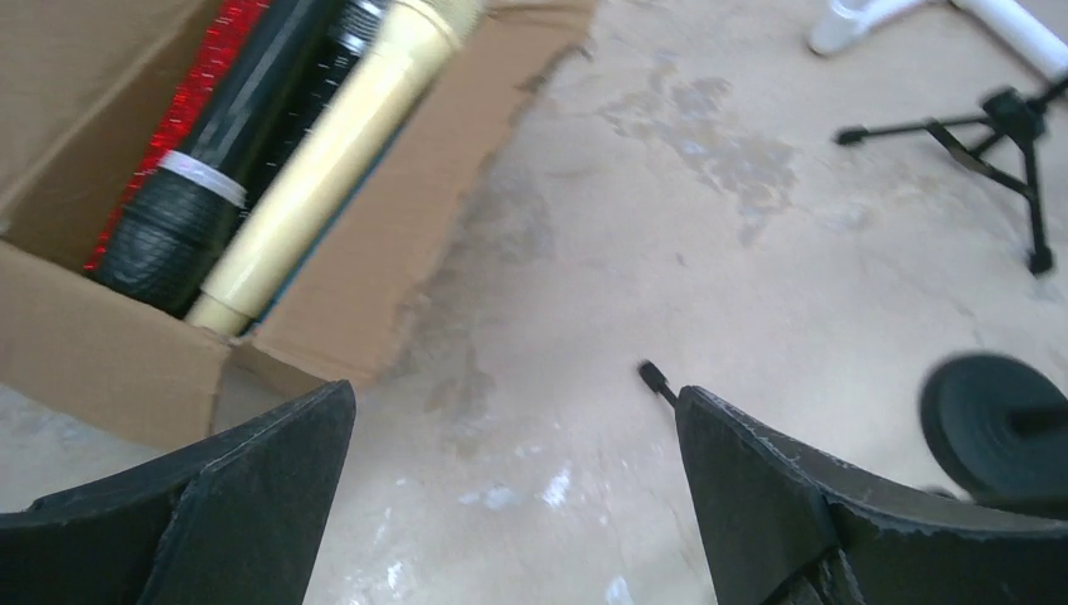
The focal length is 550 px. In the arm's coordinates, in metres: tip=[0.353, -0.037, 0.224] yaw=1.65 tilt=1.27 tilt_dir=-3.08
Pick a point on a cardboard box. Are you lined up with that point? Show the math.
Cardboard box: at (101, 358)
Going straight down, the gripper lands at: (505, 485)
Error right in the image ~ -0.175 m
Error up in the image ~ 0.034 m
Image right, in the arm's axes = (cos(yaw), sin(yaw)) = (cos(1.65), sin(1.65)) = (-0.079, 0.997)
Image up, in the arm's axes = (-sin(yaw), cos(yaw)) = (-0.997, -0.079)
Move = error right * image right + error up * image up = -0.175 * (-0.079, 0.997) + 0.034 * (-0.997, -0.079) = (-0.020, -0.177) m
Goal = tip + move = (0.353, -0.037) + (-0.020, -0.177) = (0.333, -0.214) m
Distance to move = sqrt((-0.020)**2 + (-0.177)**2) = 0.178 m
Lined up (within 0.02 m)? 0.178 >= 0.02, so no
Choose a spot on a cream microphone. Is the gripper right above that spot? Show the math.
Cream microphone: at (428, 25)
Going straight down, the gripper lands at: (505, 485)
Error right in the image ~ -0.049 m
Error up in the image ~ 0.213 m
Image right, in the arm's axes = (cos(yaw), sin(yaw)) = (cos(1.65), sin(1.65)) = (-0.079, 0.997)
Image up, in the arm's axes = (-sin(yaw), cos(yaw)) = (-0.997, -0.079)
Move = error right * image right + error up * image up = -0.049 * (-0.079, 0.997) + 0.213 * (-0.997, -0.079) = (-0.208, -0.066) m
Goal = tip + move = (0.353, -0.037) + (-0.208, -0.066) = (0.145, -0.103) m
Distance to move = sqrt((-0.208)**2 + (-0.066)**2) = 0.218 m
Lined up (within 0.02 m)? 0.218 >= 0.02, so no
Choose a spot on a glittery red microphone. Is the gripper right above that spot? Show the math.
Glittery red microphone: at (187, 106)
Going straight down, the gripper lands at: (505, 485)
Error right in the image ~ -0.173 m
Error up in the image ~ 0.169 m
Image right, in the arm's axes = (cos(yaw), sin(yaw)) = (cos(1.65), sin(1.65)) = (-0.079, 0.997)
Image up, in the arm's axes = (-sin(yaw), cos(yaw)) = (-0.997, -0.079)
Move = error right * image right + error up * image up = -0.173 * (-0.079, 0.997) + 0.169 * (-0.997, -0.079) = (-0.155, -0.186) m
Goal = tip + move = (0.353, -0.037) + (-0.155, -0.186) = (0.198, -0.223) m
Distance to move = sqrt((-0.155)**2 + (-0.186)**2) = 0.242 m
Lined up (within 0.02 m)? 0.242 >= 0.02, so no
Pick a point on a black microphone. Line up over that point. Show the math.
Black microphone: at (179, 214)
Going straight down, the gripper lands at: (505, 485)
Error right in the image ~ -0.156 m
Error up in the image ~ 0.101 m
Image right, in the arm's axes = (cos(yaw), sin(yaw)) = (cos(1.65), sin(1.65)) = (-0.079, 0.997)
Image up, in the arm's axes = (-sin(yaw), cos(yaw)) = (-0.997, -0.079)
Move = error right * image right + error up * image up = -0.156 * (-0.079, 0.997) + 0.101 * (-0.997, -0.079) = (-0.088, -0.164) m
Goal = tip + move = (0.353, -0.037) + (-0.088, -0.164) = (0.265, -0.201) m
Distance to move = sqrt((-0.088)**2 + (-0.164)**2) = 0.186 m
Already lined up (within 0.02 m)? 0.186 >= 0.02, so no
